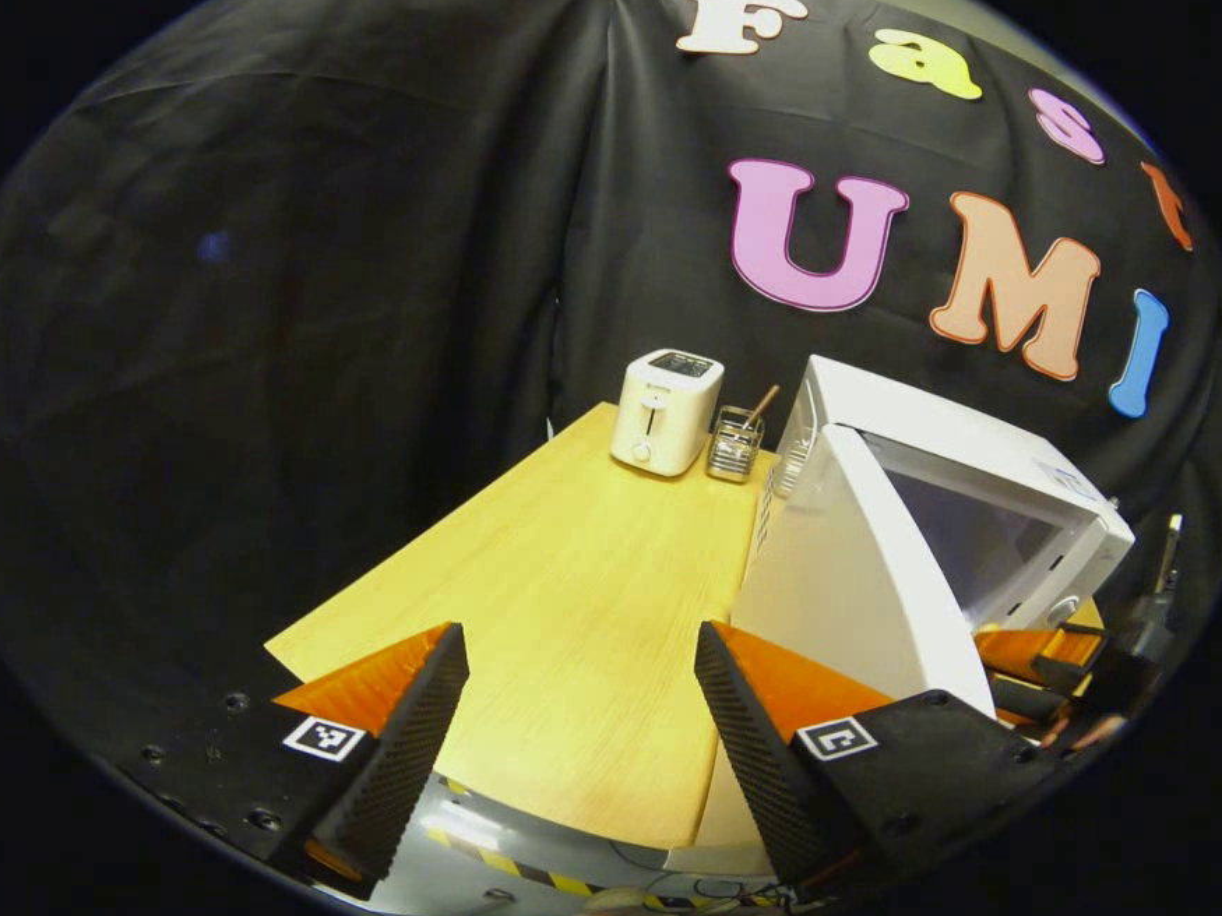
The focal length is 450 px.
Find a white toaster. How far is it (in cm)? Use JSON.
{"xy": [668, 412], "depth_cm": 59.4}
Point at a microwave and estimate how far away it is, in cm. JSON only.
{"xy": [947, 448], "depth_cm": 27.2}
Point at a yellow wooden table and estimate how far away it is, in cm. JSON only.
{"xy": [557, 581], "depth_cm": 41.5}
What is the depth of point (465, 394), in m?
0.781
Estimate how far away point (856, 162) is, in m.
0.528
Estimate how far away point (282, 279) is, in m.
0.373
